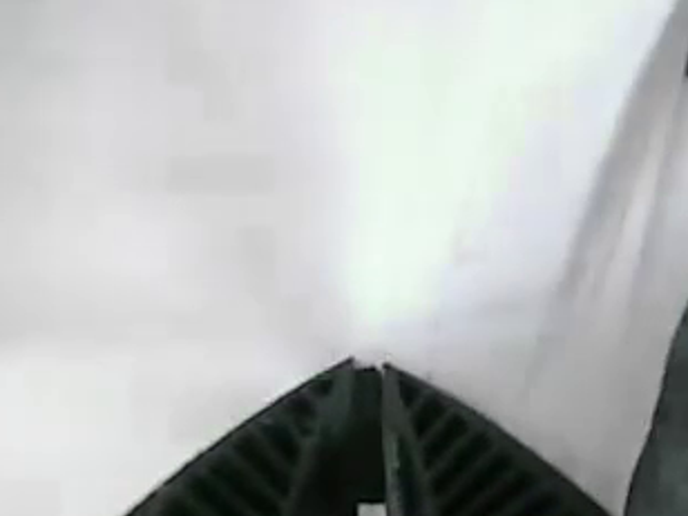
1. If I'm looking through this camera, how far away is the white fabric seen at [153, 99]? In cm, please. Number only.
13.7
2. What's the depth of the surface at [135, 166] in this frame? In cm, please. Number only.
13.9
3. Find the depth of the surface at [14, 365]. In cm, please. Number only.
14.8
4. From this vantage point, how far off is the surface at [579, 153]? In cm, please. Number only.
12.9
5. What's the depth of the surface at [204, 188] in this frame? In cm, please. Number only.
13.9
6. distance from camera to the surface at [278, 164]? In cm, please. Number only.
13.7
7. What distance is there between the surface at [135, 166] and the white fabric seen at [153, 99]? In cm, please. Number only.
0.9
